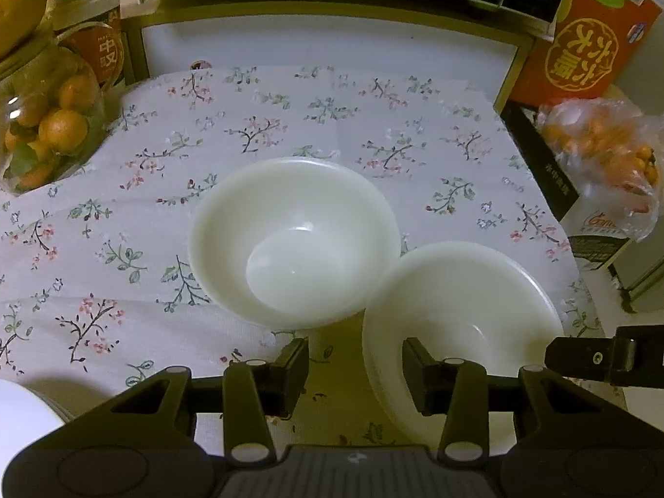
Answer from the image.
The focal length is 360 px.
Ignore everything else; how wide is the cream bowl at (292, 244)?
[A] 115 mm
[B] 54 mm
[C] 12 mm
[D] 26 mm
A

